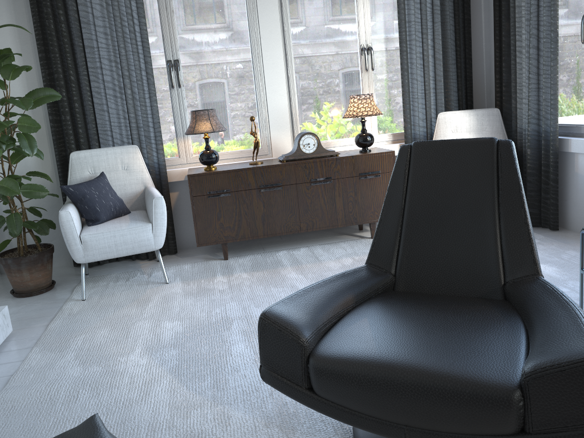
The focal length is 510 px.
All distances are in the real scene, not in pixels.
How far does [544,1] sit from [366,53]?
118 centimetres

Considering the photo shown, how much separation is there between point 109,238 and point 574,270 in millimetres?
2523

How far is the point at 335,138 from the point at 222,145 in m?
0.86

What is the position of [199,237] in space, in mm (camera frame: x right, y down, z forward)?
(-602, 254, 3303)

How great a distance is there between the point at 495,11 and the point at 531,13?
421 mm

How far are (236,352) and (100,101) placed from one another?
2.14 metres

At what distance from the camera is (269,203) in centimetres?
335

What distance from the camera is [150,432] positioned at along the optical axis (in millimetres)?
1614

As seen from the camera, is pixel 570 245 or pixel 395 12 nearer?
pixel 570 245

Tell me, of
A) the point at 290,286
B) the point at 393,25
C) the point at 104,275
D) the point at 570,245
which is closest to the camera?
the point at 290,286

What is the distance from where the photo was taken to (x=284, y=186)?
335cm

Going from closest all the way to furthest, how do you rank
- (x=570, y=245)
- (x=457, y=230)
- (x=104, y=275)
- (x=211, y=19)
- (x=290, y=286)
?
(x=457, y=230), (x=290, y=286), (x=570, y=245), (x=104, y=275), (x=211, y=19)

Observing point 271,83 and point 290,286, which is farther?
point 271,83

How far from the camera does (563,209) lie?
337 centimetres

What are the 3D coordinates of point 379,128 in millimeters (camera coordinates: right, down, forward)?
(681, -550, 3931)

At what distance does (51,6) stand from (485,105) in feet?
10.6

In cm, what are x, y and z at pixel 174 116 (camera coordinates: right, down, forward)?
(-84, -59, 362)

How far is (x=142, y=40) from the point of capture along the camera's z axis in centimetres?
338

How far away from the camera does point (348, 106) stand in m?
3.86

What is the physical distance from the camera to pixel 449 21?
12.2 feet

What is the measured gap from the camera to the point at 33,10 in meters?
3.25

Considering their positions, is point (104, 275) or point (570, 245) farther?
point (104, 275)

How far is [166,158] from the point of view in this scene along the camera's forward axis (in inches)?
144
